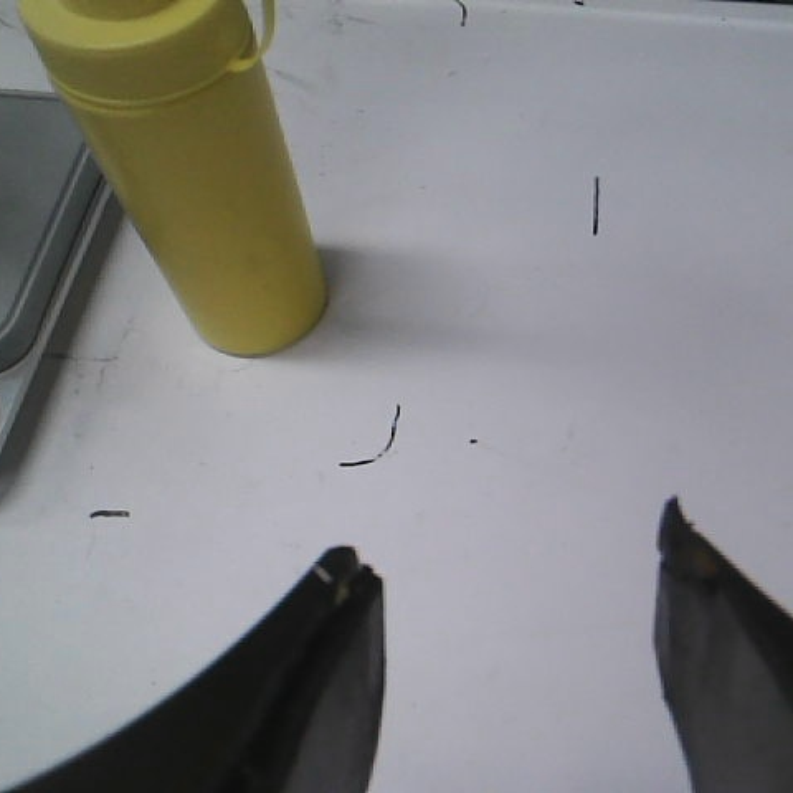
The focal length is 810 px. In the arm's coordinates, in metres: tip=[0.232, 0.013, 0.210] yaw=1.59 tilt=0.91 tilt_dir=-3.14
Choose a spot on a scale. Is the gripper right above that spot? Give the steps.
Scale: at (43, 194)
Where the gripper would land: (510, 767)
Offset right in the picture ≈ -0.202 m
Offset up in the picture ≈ 0.224 m
Picture right, in the arm's axes = (cos(yaw), sin(yaw)) = (cos(1.59), sin(1.59)) = (-0.019, 1.000)
Picture up, in the arm's axes = (-sin(yaw), cos(yaw)) = (-1.000, -0.019)
Move = offset right * picture right + offset up * picture up = -0.202 * (-0.019, 1.000) + 0.224 * (-1.000, -0.019) = (-0.220, -0.206) m
Goal = tip + move = (0.232, 0.013) + (-0.220, -0.206) = (0.012, -0.193) m
Distance to move = sqrt((-0.220)^2 + (-0.206)^2) = 0.301 m
Lined up (within 0.02 m)? 0.301 >= 0.02, so no
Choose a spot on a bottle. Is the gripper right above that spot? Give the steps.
Bottle: at (161, 81)
Where the gripper would land: (510, 767)
Offset right in the picture ≈ -0.100 m
Offset up in the picture ≈ 0.163 m
Picture right, in the arm's axes = (cos(yaw), sin(yaw)) = (cos(1.59), sin(1.59)) = (-0.019, 1.000)
Picture up, in the arm's axes = (-sin(yaw), cos(yaw)) = (-1.000, -0.019)
Move = offset right * picture right + offset up * picture up = -0.100 * (-0.019, 1.000) + 0.163 * (-1.000, -0.019) = (-0.161, -0.103) m
Goal = tip + move = (0.232, 0.013) + (-0.161, -0.103) = (0.071, -0.090) m
Distance to move = sqrt((-0.161)^2 + (-0.103)^2) = 0.191 m
Lined up (within 0.02 m)? 0.191 >= 0.02, so no
